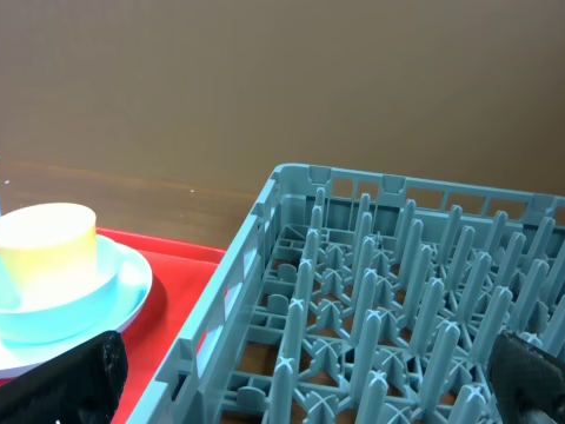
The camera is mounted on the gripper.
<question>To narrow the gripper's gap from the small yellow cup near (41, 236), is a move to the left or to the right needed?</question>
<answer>left</answer>
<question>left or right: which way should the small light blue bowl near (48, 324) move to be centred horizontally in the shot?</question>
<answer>right</answer>
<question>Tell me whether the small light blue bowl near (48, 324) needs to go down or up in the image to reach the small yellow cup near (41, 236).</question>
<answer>up</answer>
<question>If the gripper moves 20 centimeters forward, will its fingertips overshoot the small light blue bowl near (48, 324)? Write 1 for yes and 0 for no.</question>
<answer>1</answer>
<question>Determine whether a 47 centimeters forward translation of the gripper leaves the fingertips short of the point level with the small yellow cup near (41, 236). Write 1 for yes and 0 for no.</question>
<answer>0</answer>
